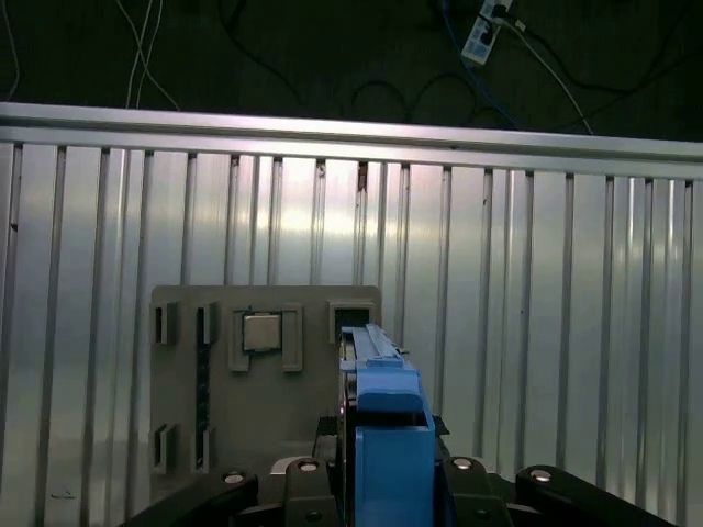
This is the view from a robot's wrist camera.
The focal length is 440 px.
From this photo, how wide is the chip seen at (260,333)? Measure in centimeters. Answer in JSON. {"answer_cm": 3.3}
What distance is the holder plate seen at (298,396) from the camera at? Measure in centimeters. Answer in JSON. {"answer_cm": 39.4}
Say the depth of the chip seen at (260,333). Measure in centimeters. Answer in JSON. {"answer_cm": 38.6}
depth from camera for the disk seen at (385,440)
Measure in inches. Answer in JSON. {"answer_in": 4.4}
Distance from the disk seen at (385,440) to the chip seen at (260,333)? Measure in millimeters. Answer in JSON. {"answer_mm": 287}
